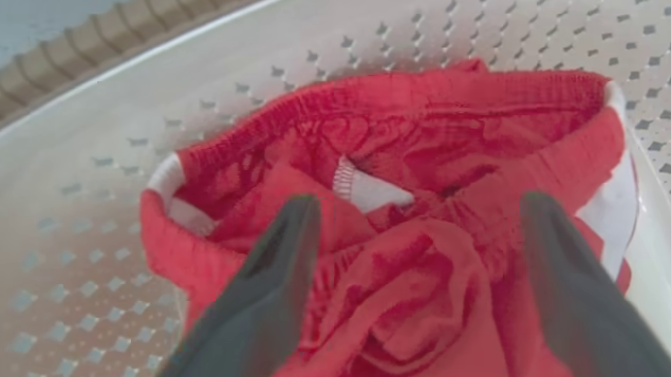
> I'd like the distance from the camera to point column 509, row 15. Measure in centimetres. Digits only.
17.1
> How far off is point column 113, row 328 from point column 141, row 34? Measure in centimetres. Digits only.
11.0
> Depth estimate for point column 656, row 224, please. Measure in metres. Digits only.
0.251
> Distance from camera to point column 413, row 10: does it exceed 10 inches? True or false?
False.
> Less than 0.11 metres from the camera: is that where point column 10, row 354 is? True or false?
False.
